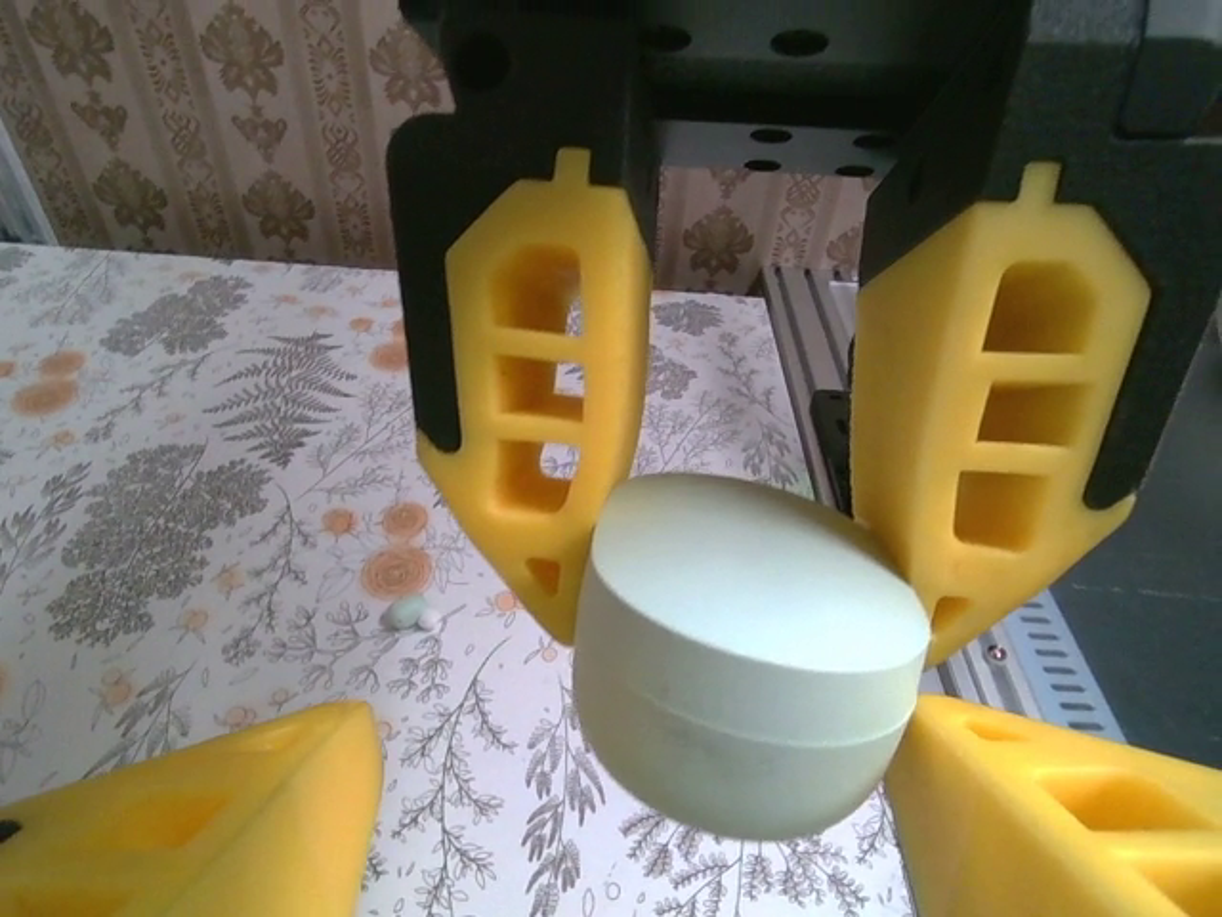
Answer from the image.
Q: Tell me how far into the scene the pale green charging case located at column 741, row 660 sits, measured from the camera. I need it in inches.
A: roughly 2.7in
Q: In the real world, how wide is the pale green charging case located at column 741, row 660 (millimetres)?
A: roughly 36mm
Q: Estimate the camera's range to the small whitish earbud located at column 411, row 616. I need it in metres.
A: roughly 0.390m
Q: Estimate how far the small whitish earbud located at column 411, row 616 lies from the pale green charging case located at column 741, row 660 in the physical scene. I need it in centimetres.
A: roughly 34.9cm
